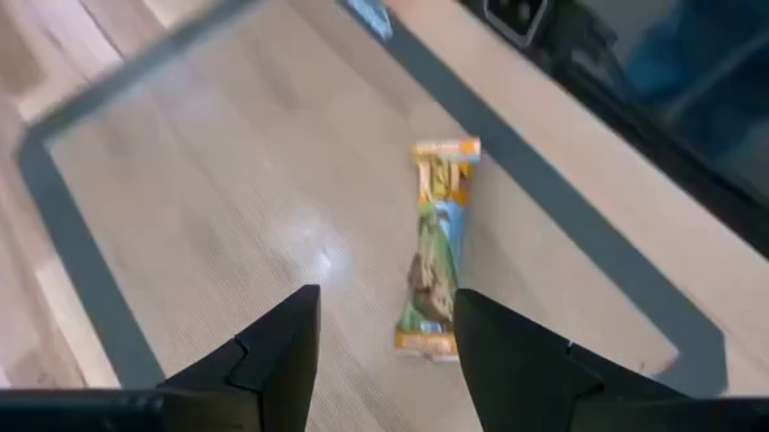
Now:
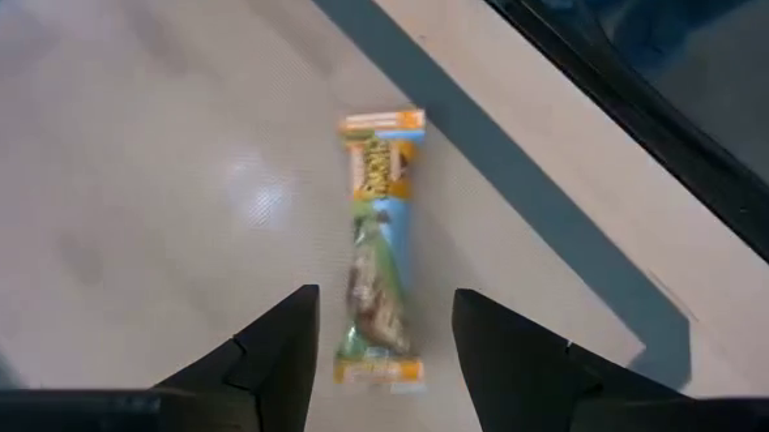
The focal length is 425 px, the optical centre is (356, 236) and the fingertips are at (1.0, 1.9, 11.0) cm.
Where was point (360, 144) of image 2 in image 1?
[427, 159]
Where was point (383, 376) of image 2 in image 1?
[435, 348]
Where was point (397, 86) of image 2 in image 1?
[459, 124]
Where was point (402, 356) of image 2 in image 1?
[451, 333]
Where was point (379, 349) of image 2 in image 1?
[432, 323]
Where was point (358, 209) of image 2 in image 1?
[423, 210]
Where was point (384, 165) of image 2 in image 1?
[446, 177]
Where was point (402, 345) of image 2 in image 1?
[452, 322]
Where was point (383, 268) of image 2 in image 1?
[440, 256]
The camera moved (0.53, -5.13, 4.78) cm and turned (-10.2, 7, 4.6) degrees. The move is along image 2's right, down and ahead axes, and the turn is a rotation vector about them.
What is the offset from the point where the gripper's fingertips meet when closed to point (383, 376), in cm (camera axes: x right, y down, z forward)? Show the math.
Match in image 1: (435, 348)
Lens distortion: small
Corrected for the turn = (435, 348) rotated by (10.2, -7, -4.6) degrees = (386, 265)
Disparity in y = 265 − 376 = -111 px
Pixels from centre = 265 − 236 = 29 px
Depth = (focal length × move down − pixels from centre × move ahead) / disparity = (425 × (-5.13) − 29 × 4.78) / (-111) = (-2180.25 − 138.62) / (-111) = -2318.87 / (-111) = 20.9 cm
Right of the camera = (x − centre x) × depth / focal length = (383 − 356) × 20.9 / 425 = 1.3 cm
Down from the camera = (y − centre y) × depth / focal length = (376 − 236) × 20.9 / 425 = 6.9 cm
Offset = (right, down, depth) − fingertips = (1.3, 6.9, 20.9) − (1.0, 1.9, 11.0) = (0.3, 5.0, 9.9) cm
Is that point where the fingertips would close? no
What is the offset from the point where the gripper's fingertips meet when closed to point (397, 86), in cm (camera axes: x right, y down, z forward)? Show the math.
Match in image 1: (459, 124)
Lens distortion: small
Corrected for the turn = (459, 124) rotated by (10.2, -7, -4.6) degrees = (398, 35)
Disparity in y = 35 − 86 = -51 px
Pixels from centre = 35 − 236 = -201 px
Depth = (focal length × move down − pixels from centre × move ahead) / disparity = (425 × (-5.13) − (-201) × 4.78) / (-51) = (-2180.25 − (-960.78)) / (-51) = -1219.47 / (-51) = 23.9 cm
Right of the camera = (x − centre x) × depth / focal length = (397 − 356) × 23.9 / 425 = 2.3 cm
Down from the camera = (y − centre y) × depth / focal length = (86 − 236) × 23.9 / 425 = -8.4 cm
Offset = (right, down, depth) − fingertips = (2.3, -8.4, 23.9) − (1.0, 1.9, 11.0) = (1.3, -10.3, 12.9) cm
Is that point where the fingertips would close? no
